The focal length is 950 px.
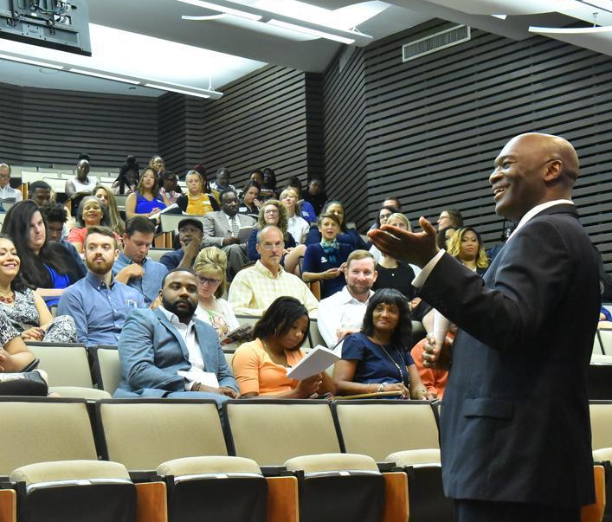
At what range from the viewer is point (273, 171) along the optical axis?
1108 centimetres

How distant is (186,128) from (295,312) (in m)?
10.4

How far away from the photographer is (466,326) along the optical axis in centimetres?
154

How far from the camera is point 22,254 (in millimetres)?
4608

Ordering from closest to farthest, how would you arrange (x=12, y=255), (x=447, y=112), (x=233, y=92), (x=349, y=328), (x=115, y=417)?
1. (x=115, y=417)
2. (x=12, y=255)
3. (x=349, y=328)
4. (x=447, y=112)
5. (x=233, y=92)

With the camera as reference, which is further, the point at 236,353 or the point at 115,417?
the point at 236,353

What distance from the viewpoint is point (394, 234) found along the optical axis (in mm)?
1576

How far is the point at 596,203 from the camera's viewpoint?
8.26m

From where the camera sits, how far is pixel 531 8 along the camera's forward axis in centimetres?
763

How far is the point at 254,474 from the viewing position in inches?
106

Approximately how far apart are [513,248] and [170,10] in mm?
9259

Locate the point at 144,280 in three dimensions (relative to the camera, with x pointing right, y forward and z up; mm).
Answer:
(-833, 4936, -99)

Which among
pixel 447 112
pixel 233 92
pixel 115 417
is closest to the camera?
pixel 115 417

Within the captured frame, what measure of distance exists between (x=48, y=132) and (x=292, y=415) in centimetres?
1191

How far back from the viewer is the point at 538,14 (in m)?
8.63

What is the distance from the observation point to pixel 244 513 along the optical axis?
8.84 ft

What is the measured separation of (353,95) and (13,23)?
4.88 m

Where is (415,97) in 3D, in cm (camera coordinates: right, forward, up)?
(114, 999, 171)

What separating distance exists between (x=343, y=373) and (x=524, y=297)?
265 centimetres

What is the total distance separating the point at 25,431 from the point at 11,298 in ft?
5.00

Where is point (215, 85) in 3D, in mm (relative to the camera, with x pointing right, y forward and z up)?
(-1310, 13894, 2556)

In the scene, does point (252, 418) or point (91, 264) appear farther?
point (91, 264)

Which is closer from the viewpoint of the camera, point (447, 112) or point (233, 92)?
point (447, 112)
